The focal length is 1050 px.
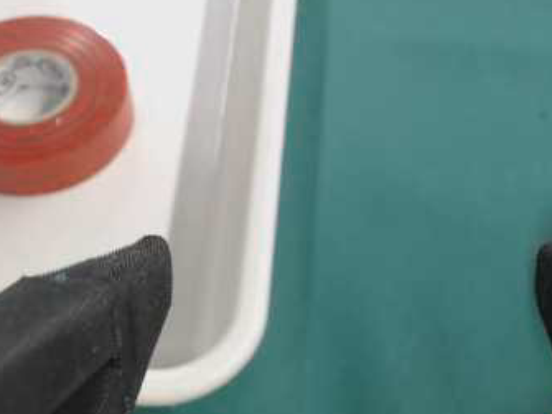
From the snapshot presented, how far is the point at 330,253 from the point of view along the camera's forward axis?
0.38m

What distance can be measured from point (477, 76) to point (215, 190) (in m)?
0.12

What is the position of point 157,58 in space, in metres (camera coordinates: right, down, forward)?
(-0.049, -0.061, 0.436)

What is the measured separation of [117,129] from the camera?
15.73 inches

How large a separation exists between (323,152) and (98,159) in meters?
0.09

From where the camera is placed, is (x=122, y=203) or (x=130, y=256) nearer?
(x=130, y=256)

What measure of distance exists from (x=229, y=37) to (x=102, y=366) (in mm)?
315

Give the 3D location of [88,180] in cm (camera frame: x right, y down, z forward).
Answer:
(-7.1, -1.0, 40.2)

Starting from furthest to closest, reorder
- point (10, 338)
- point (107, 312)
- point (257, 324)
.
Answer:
point (257, 324) → point (107, 312) → point (10, 338)

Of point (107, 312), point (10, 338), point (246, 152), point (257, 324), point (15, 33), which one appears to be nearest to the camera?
point (10, 338)

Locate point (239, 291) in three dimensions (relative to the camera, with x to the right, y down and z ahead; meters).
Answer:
(-0.011, 0.026, 0.326)

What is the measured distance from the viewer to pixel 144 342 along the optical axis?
15.5cm

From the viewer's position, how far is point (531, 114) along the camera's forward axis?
16.48 inches

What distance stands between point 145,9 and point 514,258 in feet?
0.62

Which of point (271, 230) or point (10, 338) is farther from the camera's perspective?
point (271, 230)

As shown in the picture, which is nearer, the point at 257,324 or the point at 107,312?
the point at 107,312

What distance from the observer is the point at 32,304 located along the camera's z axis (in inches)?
4.96

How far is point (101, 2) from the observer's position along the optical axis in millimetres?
453

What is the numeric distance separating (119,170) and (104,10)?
0.08 metres

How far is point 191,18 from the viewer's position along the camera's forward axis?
44.8 cm

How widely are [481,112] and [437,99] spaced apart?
1.9cm

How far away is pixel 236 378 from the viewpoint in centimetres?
35.6

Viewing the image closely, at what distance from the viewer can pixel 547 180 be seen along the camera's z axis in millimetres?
401
